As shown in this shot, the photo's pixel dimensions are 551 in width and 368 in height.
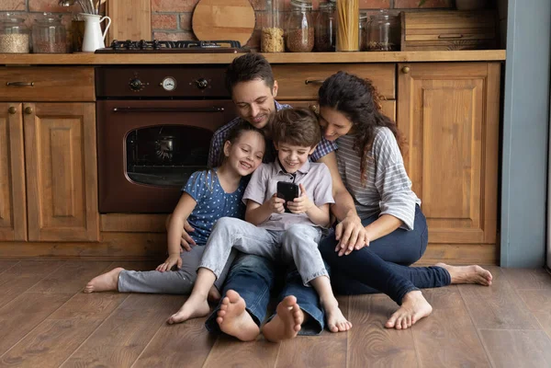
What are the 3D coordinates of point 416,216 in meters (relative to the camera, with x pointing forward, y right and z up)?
(2.76, 0.51, -0.12)

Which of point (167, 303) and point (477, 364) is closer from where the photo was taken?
point (477, 364)

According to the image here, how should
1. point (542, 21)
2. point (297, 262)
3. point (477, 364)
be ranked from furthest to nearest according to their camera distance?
point (542, 21), point (297, 262), point (477, 364)

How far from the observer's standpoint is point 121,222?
3.18m

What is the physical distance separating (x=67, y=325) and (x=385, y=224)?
1082 mm

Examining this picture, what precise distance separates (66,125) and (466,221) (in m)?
1.70

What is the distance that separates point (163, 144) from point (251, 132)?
1.98 ft

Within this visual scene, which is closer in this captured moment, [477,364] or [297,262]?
[477,364]

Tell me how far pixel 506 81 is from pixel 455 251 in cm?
72

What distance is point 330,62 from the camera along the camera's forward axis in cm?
300

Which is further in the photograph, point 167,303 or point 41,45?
point 41,45

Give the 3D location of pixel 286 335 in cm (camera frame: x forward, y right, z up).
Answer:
(210, 3, -42)

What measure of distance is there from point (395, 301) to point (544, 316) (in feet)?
1.55

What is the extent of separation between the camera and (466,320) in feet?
7.69

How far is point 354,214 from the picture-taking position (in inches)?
99.4

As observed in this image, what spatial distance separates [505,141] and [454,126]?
208 mm

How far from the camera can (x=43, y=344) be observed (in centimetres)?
215

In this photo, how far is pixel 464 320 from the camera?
234cm

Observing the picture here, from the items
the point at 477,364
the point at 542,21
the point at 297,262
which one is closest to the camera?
the point at 477,364

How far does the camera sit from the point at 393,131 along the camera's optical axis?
2742 mm

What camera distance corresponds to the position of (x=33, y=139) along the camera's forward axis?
3.17 metres

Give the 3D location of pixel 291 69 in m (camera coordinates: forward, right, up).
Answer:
(3.04, 0.06, 0.46)

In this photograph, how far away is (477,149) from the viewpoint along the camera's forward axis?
3037 mm
